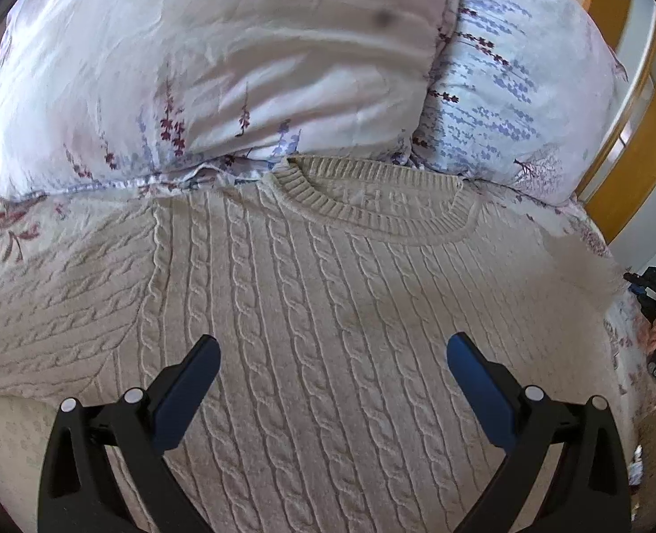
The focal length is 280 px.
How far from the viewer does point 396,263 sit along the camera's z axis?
0.199 m

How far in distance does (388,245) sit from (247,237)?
10.6 cm

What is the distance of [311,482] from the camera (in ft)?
0.335

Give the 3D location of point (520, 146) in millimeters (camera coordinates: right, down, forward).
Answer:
(249, -156, 265)

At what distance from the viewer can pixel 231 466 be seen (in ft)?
0.329

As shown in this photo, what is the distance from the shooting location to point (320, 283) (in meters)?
0.175

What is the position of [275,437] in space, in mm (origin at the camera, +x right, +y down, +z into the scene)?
(-26, 84, 115)

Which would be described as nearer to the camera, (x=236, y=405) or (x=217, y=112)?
(x=236, y=405)

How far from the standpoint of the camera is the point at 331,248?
19.4 cm

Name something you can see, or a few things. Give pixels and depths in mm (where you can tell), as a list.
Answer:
- bluish flowered pillow [514, 86]: 213 mm
- pinkish pillow [211, 68]: 135 mm
- cream cable-knit sweater [336, 308]

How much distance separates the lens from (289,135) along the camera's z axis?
196mm

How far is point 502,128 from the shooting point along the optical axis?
250 millimetres

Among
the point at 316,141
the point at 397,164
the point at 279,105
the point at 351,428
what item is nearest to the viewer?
the point at 351,428

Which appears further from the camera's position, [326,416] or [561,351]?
[561,351]

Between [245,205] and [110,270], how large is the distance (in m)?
0.114

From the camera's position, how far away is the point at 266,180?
0.214 meters

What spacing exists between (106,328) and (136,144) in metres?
0.135

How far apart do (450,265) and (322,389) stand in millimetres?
144
